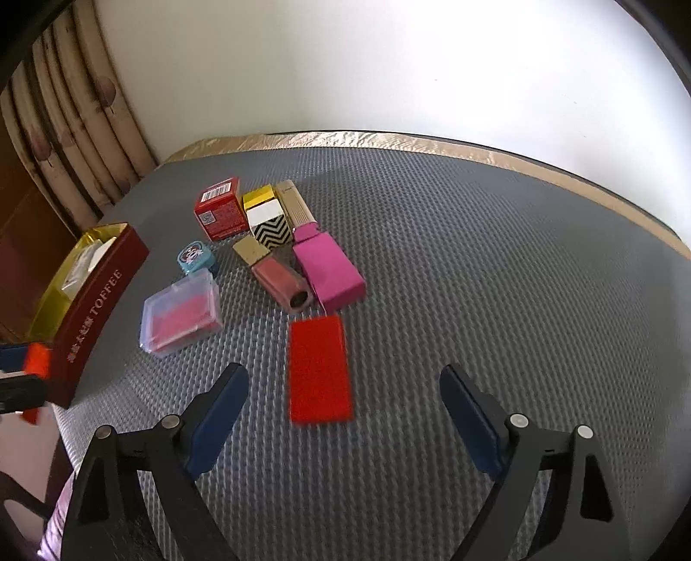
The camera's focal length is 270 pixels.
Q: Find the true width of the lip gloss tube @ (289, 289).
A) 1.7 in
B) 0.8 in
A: B
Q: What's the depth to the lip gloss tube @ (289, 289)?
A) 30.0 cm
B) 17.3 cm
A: B
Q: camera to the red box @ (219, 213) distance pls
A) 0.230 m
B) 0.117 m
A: A
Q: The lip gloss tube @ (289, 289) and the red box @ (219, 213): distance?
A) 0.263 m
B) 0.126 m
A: B
